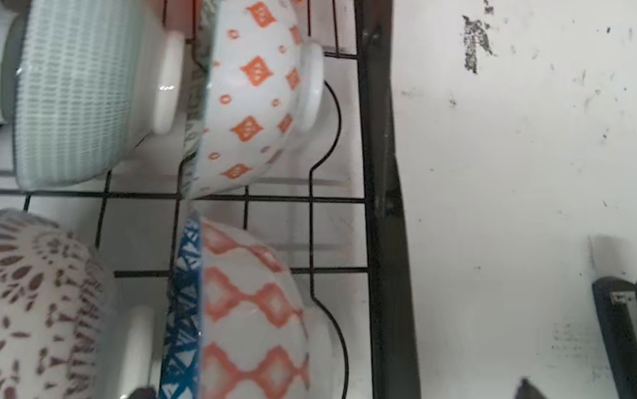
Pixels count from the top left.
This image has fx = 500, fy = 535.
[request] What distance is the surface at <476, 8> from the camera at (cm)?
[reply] I'd estimate 37.0 centimetres.
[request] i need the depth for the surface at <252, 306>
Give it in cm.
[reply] 17.1 centimetres from the camera.
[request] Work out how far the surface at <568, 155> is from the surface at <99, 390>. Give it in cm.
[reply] Close to 31.6 centimetres.
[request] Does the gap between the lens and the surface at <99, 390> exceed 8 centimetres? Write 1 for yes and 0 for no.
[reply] 1
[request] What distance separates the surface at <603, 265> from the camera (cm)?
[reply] 32.9 centimetres from the camera.
